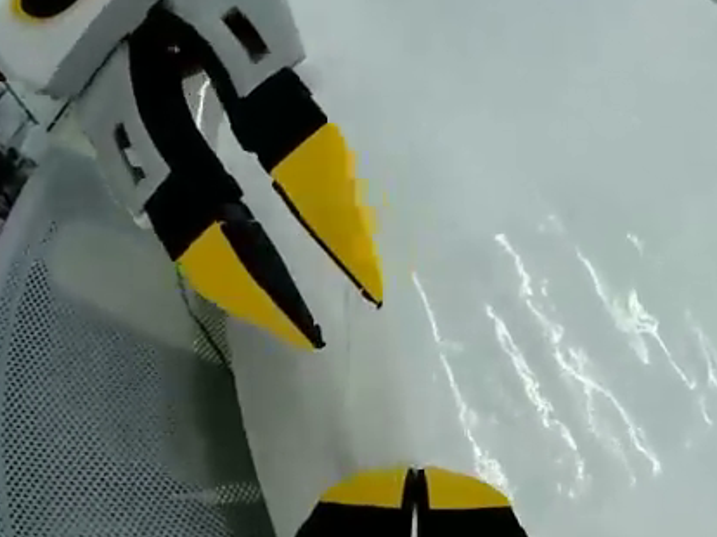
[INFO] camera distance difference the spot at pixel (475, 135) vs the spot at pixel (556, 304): 0.080m
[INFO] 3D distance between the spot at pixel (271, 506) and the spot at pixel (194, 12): 0.226m
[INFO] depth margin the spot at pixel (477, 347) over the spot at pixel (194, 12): 0.104m
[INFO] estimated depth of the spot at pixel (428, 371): 0.187m
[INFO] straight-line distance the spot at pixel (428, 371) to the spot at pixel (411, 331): 0.025m
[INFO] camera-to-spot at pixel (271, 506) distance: 0.170m
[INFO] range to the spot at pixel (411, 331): 0.200m
